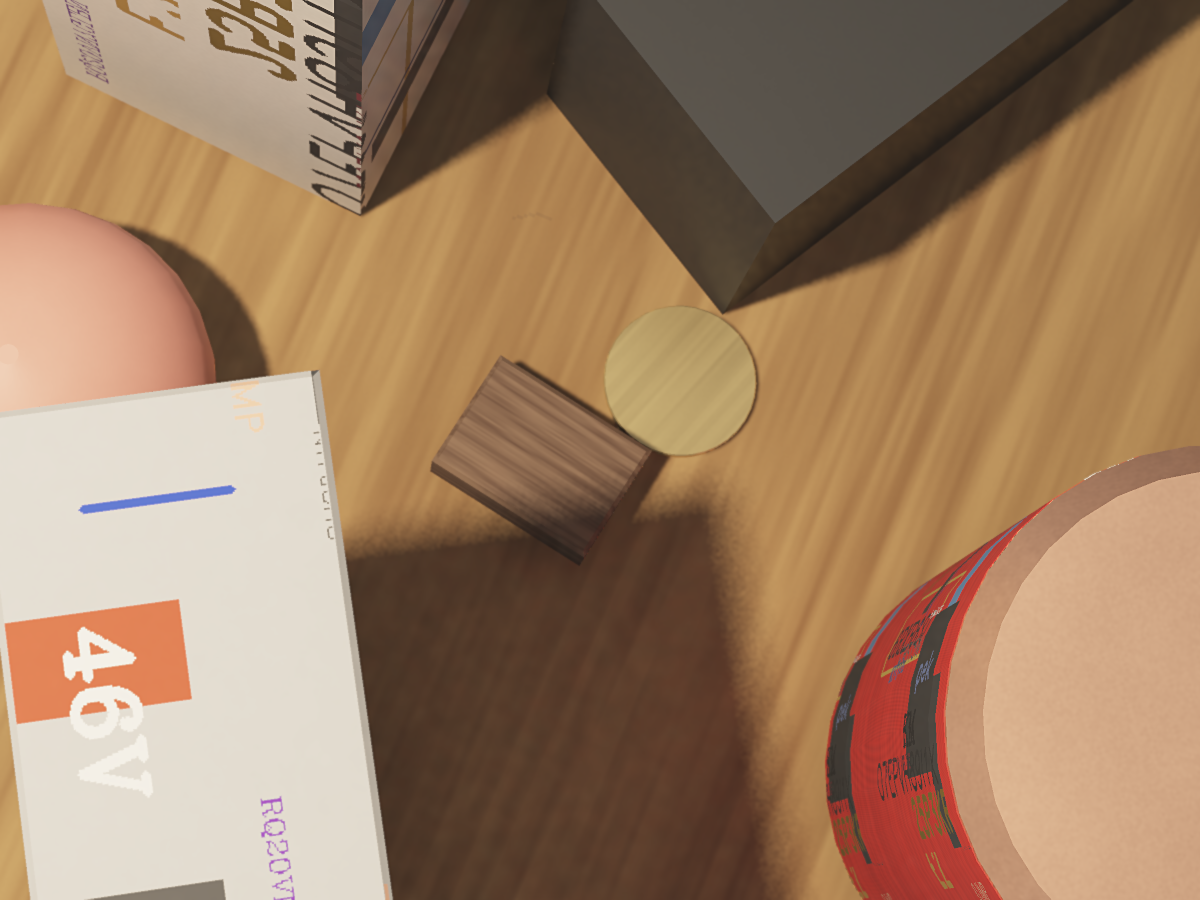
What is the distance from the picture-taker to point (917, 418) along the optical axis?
506 mm

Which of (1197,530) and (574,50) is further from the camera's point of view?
(574,50)

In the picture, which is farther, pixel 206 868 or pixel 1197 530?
pixel 1197 530

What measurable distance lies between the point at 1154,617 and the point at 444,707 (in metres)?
0.140

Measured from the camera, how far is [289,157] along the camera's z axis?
487 millimetres

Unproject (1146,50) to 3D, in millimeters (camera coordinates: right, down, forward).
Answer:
(92, -67, 519)

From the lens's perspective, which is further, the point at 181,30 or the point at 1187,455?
the point at 181,30

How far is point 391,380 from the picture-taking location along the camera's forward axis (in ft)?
1.640

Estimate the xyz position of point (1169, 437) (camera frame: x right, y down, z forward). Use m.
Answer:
(0.094, -0.002, 0.509)

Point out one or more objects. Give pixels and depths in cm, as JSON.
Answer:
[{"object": "block", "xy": [539, 460], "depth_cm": 48.7}]

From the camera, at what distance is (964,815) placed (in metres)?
0.389

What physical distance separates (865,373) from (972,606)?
0.118 m

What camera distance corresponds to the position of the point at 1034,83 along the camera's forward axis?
1.696 feet

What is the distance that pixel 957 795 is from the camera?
389 mm

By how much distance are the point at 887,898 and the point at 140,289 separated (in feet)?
0.474

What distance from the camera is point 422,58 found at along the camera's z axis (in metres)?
0.483

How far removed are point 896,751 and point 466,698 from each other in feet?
0.299

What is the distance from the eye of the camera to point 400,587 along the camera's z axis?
495 mm
